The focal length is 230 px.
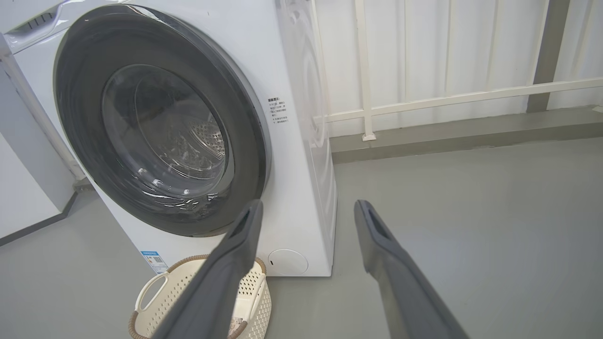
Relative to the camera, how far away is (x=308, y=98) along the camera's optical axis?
1.649ft

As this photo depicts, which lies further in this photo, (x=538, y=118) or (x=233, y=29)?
(x=538, y=118)

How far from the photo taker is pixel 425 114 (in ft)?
3.953

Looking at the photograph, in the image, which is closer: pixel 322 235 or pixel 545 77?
pixel 322 235

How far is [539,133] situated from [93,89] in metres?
1.573

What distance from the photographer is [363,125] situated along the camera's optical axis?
123.7 cm

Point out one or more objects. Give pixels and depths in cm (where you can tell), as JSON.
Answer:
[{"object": "white panel", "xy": [19, 198]}, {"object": "pale white wall", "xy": [424, 46], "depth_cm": 102.0}, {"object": "dark grey post", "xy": [546, 46], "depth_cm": 88.6}]

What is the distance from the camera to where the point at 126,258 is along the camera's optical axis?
0.861 metres

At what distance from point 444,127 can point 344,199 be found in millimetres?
717

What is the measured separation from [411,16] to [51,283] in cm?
177.4

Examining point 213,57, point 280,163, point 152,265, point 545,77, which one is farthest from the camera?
point 545,77

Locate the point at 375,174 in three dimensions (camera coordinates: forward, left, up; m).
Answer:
(1.060, -0.342, -0.025)

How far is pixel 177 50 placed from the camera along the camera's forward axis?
0.360 metres

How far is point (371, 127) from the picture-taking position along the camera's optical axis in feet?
3.872

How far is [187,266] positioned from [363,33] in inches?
43.09

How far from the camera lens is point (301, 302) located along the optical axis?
0.571m

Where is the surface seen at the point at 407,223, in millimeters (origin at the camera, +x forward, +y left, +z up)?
(740, -343, -173)

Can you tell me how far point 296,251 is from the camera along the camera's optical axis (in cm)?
56.6
